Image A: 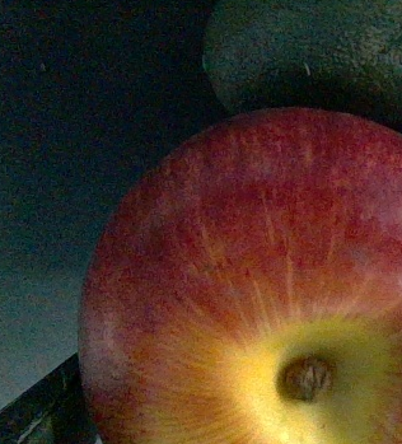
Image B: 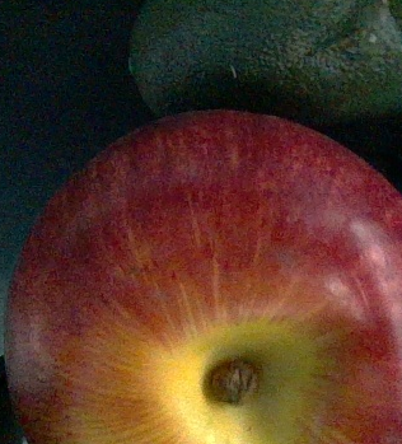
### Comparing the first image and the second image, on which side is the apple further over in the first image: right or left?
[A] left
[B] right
[B]

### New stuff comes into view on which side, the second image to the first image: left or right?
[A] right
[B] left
[B]

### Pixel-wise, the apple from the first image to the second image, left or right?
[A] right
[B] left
[B]

